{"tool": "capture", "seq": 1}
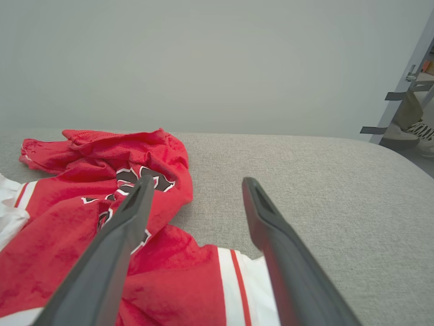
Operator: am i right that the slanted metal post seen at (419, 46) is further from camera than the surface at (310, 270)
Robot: Yes.
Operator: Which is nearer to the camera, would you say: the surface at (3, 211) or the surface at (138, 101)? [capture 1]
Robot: The surface at (3, 211).
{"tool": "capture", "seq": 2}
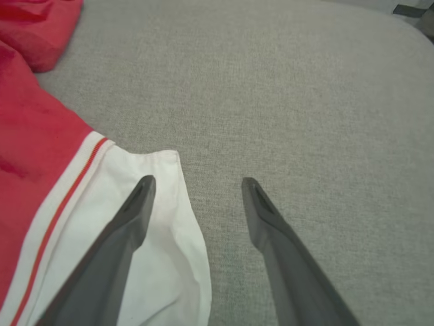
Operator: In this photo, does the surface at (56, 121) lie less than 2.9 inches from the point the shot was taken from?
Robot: No.
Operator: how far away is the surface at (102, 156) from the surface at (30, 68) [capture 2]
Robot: Roughly 4.8 inches.
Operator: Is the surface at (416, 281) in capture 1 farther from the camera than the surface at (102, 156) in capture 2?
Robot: Yes.
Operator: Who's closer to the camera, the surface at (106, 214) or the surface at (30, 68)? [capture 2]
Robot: The surface at (106, 214).
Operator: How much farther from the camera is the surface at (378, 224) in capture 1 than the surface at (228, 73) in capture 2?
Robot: 1.7 inches.
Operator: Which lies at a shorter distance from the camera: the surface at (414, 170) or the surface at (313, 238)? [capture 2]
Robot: The surface at (313, 238).
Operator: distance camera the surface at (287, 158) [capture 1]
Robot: Roughly 13.3 inches.
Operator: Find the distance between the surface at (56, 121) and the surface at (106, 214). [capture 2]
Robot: Roughly 3.2 inches.
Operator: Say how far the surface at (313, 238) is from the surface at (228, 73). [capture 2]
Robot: Roughly 6.0 inches.
